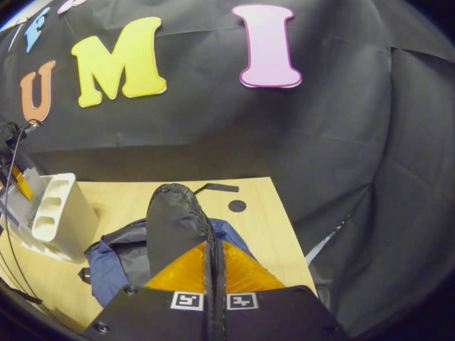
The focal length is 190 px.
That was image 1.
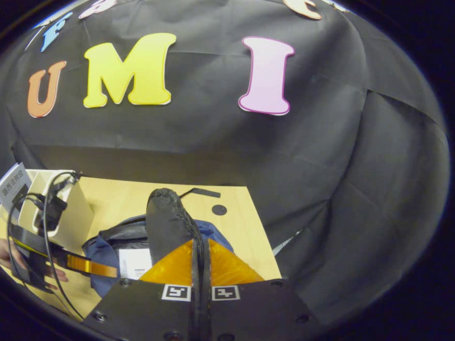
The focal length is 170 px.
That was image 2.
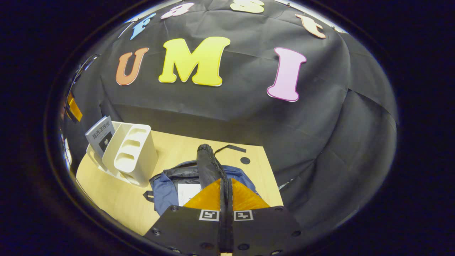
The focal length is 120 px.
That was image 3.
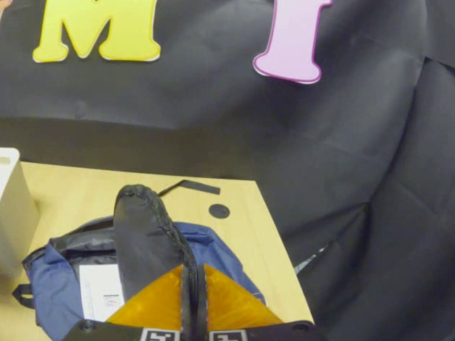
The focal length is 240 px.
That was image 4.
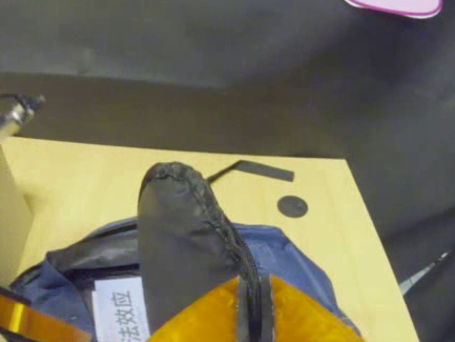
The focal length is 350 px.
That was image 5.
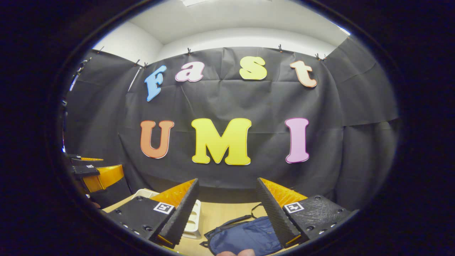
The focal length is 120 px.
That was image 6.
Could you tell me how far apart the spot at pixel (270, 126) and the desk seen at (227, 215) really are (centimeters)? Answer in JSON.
{"value_cm": 68.2}
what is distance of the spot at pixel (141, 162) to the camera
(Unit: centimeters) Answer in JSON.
{"value_cm": 72.6}
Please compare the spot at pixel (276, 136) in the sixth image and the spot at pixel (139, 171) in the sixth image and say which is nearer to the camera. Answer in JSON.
{"value": "spot at pixel (276, 136) in the sixth image"}
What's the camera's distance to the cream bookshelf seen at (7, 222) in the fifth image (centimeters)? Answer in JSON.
{"value_cm": 42.9}
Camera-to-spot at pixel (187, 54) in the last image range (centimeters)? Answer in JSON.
{"value_cm": 71.9}
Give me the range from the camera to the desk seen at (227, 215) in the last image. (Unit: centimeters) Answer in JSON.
{"value_cm": 59.0}
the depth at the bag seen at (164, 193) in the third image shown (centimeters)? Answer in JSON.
{"value_cm": 34.8}
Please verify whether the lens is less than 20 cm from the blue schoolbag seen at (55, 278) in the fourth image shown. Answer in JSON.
{"value": false}
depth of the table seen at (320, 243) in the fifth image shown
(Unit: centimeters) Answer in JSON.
{"value_cm": 53.7}
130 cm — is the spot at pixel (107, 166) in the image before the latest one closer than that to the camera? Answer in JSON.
{"value": true}
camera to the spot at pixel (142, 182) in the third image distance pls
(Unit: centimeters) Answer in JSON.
{"value_cm": 34.7}
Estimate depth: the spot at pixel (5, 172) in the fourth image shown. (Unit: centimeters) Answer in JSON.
{"value_cm": 29.4}
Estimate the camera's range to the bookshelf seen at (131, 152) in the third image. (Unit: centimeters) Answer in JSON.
{"value_cm": 33.7}
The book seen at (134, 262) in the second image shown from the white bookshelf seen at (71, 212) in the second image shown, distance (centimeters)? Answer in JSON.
{"value_cm": 23.6}
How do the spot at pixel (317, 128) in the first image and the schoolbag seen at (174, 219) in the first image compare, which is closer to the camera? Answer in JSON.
{"value": "schoolbag seen at (174, 219) in the first image"}
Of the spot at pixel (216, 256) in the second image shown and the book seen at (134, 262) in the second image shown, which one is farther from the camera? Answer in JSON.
{"value": "book seen at (134, 262) in the second image shown"}
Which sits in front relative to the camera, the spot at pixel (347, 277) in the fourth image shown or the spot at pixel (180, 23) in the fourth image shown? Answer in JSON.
{"value": "spot at pixel (180, 23) in the fourth image shown"}
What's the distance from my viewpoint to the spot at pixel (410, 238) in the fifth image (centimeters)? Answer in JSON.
{"value_cm": 81.2}
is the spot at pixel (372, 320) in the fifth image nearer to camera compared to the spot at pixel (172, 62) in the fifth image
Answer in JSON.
{"value": true}
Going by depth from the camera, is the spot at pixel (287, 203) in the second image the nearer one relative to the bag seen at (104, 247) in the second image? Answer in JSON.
{"value": false}
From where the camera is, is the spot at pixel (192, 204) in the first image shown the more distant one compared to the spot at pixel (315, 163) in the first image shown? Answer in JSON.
{"value": false}
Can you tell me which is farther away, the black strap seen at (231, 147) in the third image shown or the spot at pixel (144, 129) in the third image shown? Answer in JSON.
{"value": "black strap seen at (231, 147) in the third image shown"}
